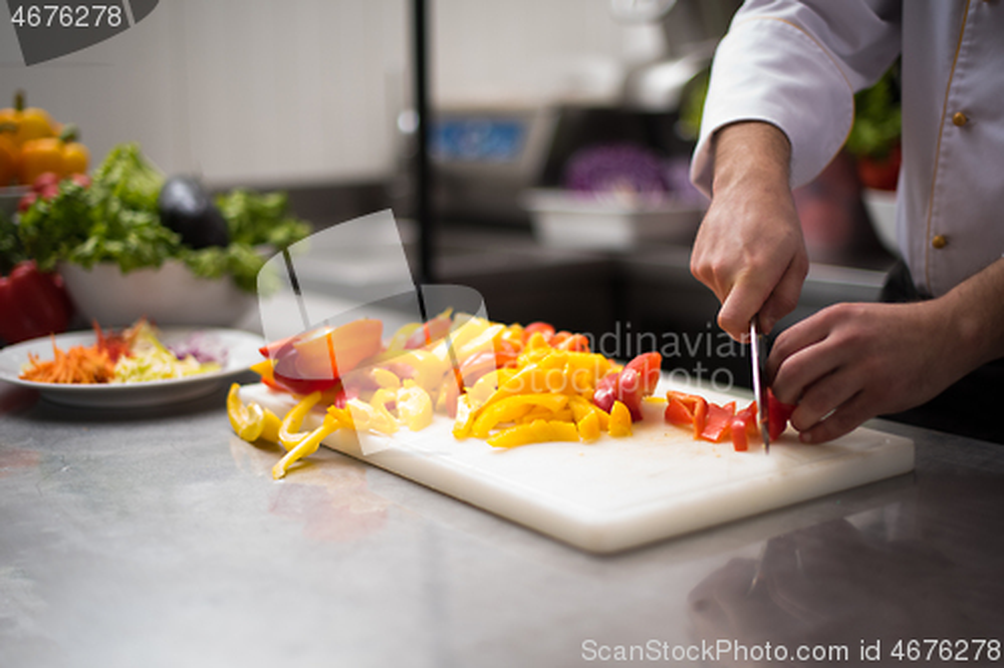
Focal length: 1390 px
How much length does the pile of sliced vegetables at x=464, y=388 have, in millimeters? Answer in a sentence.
I'd guess 402 mm.

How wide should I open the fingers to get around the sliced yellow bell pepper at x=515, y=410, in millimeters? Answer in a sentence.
My estimate is 15 mm.

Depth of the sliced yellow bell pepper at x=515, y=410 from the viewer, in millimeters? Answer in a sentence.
That's 959 mm.

